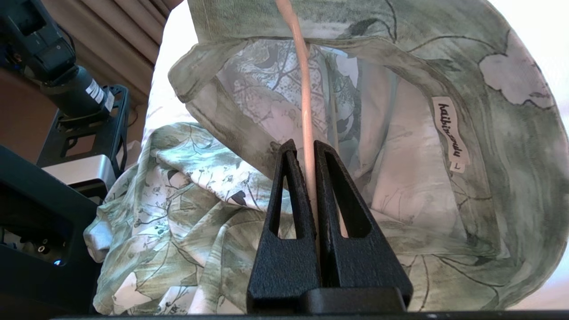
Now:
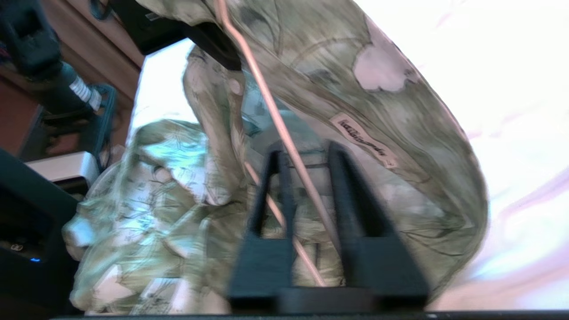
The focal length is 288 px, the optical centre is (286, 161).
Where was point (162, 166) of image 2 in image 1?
[179, 170]
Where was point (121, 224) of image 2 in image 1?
[138, 230]
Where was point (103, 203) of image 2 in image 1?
[121, 207]
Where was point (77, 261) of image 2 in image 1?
[99, 263]
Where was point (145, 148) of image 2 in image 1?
[159, 152]
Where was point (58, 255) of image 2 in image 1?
[80, 257]
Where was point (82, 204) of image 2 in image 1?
[101, 208]
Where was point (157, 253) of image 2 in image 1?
[172, 259]
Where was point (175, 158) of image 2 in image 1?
[192, 161]
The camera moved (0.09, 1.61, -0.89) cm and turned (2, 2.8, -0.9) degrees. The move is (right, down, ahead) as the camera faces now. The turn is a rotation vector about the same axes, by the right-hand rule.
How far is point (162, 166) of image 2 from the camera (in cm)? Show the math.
In image 1: (179, 170)
Lens distortion: small
Without the rotation = (179, 170) rotated by (-2, -2.8, 0.9) degrees = (162, 179)
Shift in y = 179 − 166 = 13 px
Pixels from centre = 179 − 161 = 18 px
Depth = (focal length × move down − pixels from centre × move ahead) ÷ shift = (288 × 1.61 − 18 × (-0.89)) ÷ 13 = (463.68 − (-16.02)) ÷ 13 = 479.7 ÷ 13 = 36.9 cm
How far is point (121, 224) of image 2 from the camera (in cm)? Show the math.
In image 1: (138, 230)
Lens distortion: small
Without the rotation = (138, 230) rotated by (-2, -2.8, 0.9) degrees = (117, 240)
Shift in y = 240 − 224 = 16 px
Pixels from centre = 240 − 161 = 79 px
Depth = (focal length × move down − pixels from centre × move ahead) ÷ shift = (288 × 1.61 − 79 × (-0.89)) ÷ 16 = (463.68 − (-70.31)) ÷ 16 = 533.99 ÷ 16 = 33.4 cm
